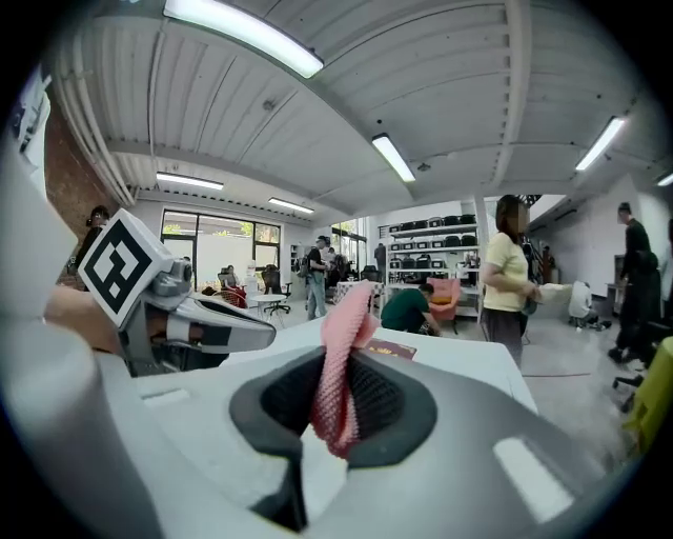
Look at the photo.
<question>From this vantage point, how far off is pixel (415, 139), in m? Tell me briefly.</question>
<answer>Maybe 1.82 metres.</answer>
<question>Estimate how far from the lens pixel (265, 187) is. Measure in m. Tell me briefly.</question>
<answer>About 3.28 metres.</answer>
<question>Are the camera and pixel (261, 194) separated by more than 8 metres? (Y/N)</question>
<answer>N</answer>
<question>What's the camera's distance to pixel (384, 183), in m? Tell me briefly.</question>
<answer>Looks like 3.21 metres.</answer>
<question>In this picture, how far from the camera is pixel (376, 285), in m? Answer in a sentence.</question>
<answer>It's 2.91 metres away.</answer>
